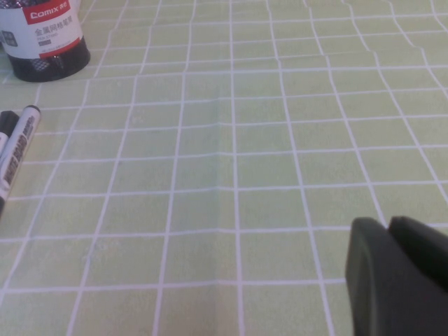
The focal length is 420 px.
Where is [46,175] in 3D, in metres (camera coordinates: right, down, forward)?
(-0.135, 0.002, 0.335)

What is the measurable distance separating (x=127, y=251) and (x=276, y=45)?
0.303 m

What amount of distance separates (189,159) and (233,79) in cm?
12.7

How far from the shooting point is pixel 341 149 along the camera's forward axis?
33.6cm

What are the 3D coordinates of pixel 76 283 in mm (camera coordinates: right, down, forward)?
(-86, 67, 260)

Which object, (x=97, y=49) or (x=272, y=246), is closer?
(x=272, y=246)

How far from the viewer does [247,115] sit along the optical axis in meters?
0.379

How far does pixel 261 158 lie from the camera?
13.16 inches

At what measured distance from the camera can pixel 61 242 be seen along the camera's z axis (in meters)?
0.284

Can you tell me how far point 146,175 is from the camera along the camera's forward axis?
1.075 ft

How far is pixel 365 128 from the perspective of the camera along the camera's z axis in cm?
35.5

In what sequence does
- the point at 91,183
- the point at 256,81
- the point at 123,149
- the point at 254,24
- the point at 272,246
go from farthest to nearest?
1. the point at 254,24
2. the point at 256,81
3. the point at 123,149
4. the point at 91,183
5. the point at 272,246

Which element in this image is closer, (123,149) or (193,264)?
(193,264)

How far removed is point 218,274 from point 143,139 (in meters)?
0.153

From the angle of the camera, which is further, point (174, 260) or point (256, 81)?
point (256, 81)

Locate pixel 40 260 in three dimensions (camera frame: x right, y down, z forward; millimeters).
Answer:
(-114, 57, 274)

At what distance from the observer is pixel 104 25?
0.543 meters

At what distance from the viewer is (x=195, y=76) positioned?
17.10 inches

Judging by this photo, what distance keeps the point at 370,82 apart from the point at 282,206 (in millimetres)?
186

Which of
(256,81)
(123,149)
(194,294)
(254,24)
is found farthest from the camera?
(254,24)

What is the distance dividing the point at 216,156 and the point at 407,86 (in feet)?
0.650

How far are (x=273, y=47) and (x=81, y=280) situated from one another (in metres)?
0.326

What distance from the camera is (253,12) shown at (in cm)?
54.5
